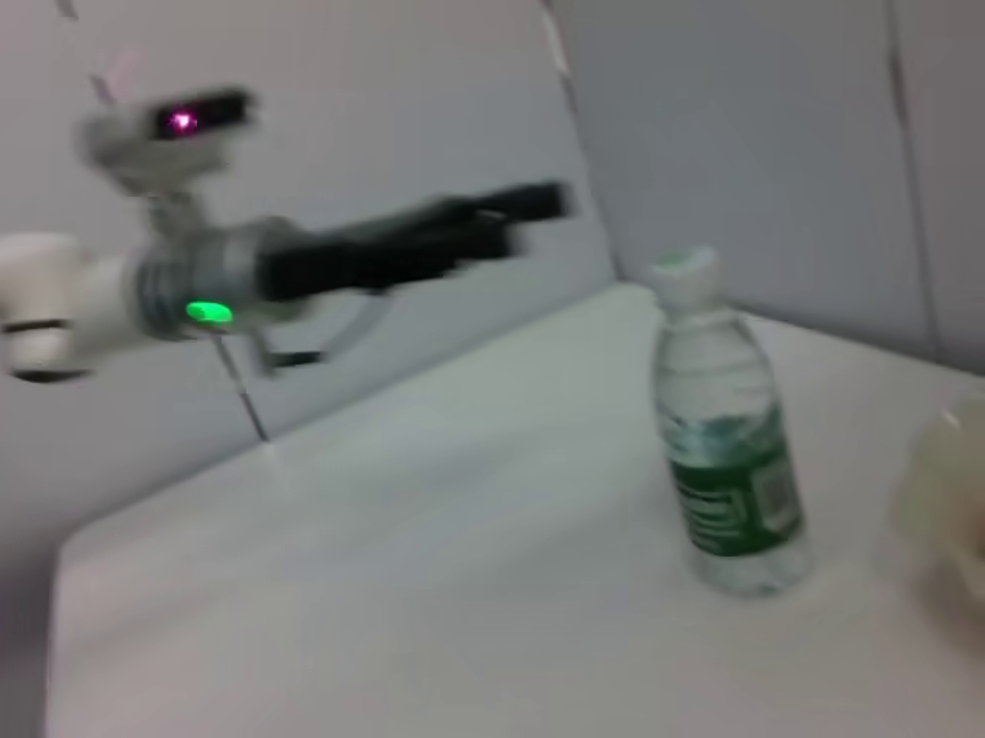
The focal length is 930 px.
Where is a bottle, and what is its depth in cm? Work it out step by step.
Position in the image: (724, 446)
Edge pixels: (662, 440), (780, 410)
Size in the image = √((780 − 662)² + (440 − 410)²) = 122 px
True size ≈ 5.7 cm
Distance = focal length × true size / size in the image = 930 × 5.7 / 122 = 43.5 cm
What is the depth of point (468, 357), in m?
0.931
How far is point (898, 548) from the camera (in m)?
0.475
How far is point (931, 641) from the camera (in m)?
0.411
